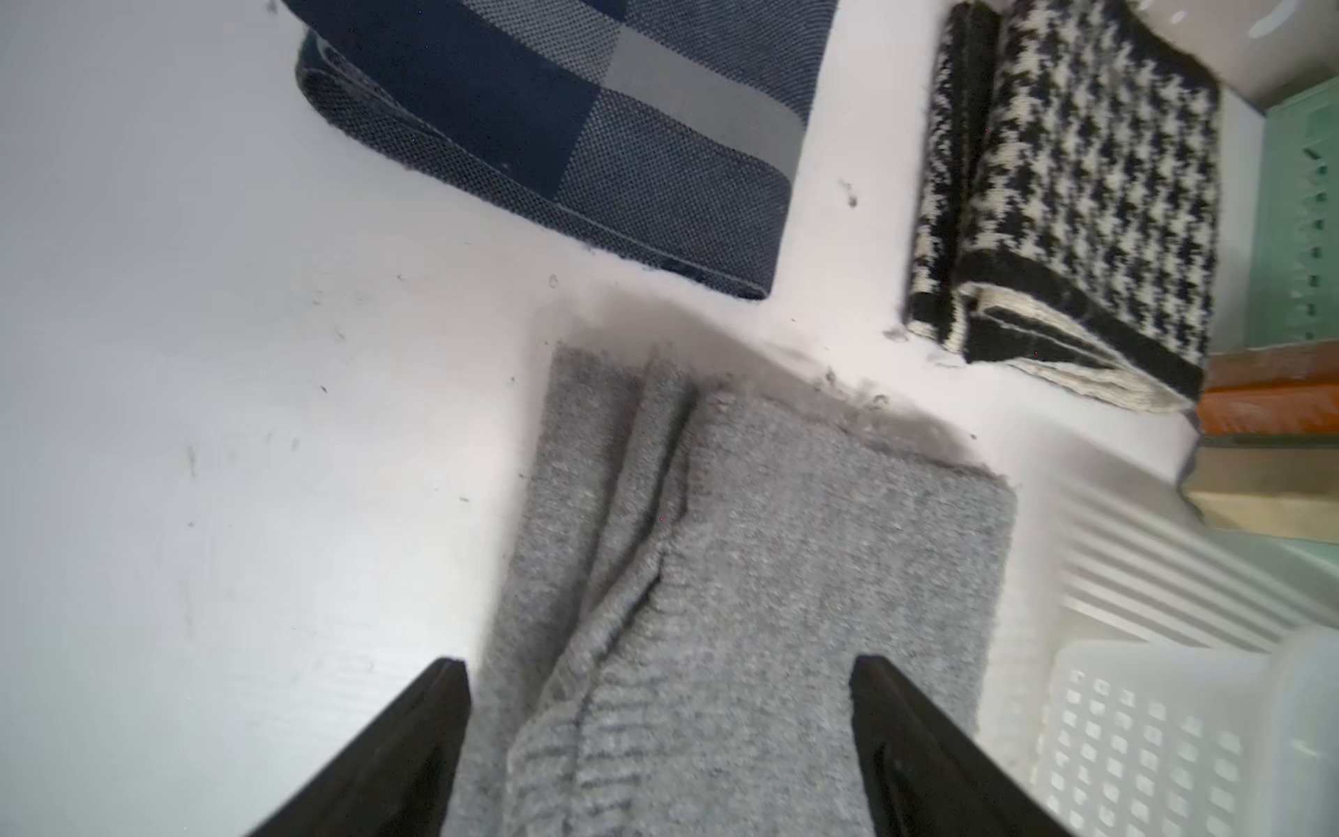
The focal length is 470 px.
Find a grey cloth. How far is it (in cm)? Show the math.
Location: (788, 547)
Opposite edges: (505, 586), (977, 689)
Apparent span = √((977 − 505)² + (689 − 586)²) = 483 px
Physical span ≈ 21.3 cm
Distance from the camera = focal length × physical span / apparent span = 470 × 21.3 / 483 = 20.7 cm
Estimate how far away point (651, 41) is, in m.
0.217
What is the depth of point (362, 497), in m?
0.193
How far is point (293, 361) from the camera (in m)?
0.190
